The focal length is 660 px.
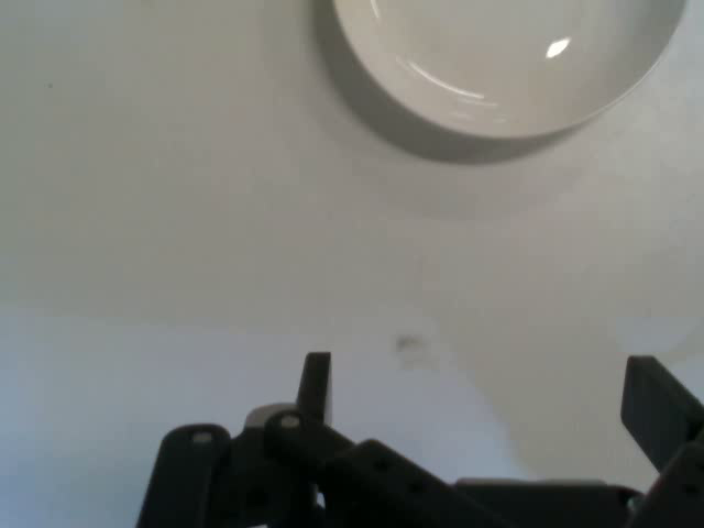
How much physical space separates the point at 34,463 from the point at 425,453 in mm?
211

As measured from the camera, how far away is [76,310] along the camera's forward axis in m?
0.37

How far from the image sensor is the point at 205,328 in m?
0.36

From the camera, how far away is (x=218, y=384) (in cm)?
36.4

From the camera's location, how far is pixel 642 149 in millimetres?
365

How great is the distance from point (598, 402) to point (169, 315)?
23.7 cm

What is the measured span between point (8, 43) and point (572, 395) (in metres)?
0.36

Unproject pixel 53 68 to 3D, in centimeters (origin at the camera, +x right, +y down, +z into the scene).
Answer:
(-16.5, -10.8, 37.1)

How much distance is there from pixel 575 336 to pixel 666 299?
5.2cm

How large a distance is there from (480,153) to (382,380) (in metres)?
0.14

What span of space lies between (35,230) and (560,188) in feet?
0.94

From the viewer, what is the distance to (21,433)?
0.36 meters

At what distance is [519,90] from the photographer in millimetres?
356

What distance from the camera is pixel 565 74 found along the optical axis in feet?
1.16

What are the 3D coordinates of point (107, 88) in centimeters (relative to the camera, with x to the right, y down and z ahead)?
(-13.5, -9.7, 37.1)

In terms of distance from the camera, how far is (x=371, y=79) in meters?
0.37

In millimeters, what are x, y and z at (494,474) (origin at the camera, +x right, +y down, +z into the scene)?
(76, 114, 361)

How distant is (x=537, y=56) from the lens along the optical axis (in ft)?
1.18
